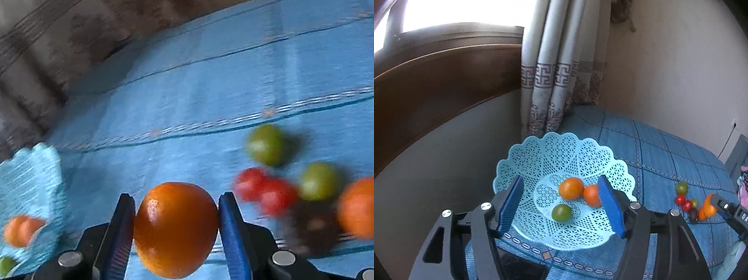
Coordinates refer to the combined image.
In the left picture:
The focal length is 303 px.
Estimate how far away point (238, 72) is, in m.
0.339
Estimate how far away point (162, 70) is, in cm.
42.8
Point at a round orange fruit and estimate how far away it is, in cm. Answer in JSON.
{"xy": [176, 230], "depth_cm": 10.9}
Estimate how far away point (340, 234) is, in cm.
15.9
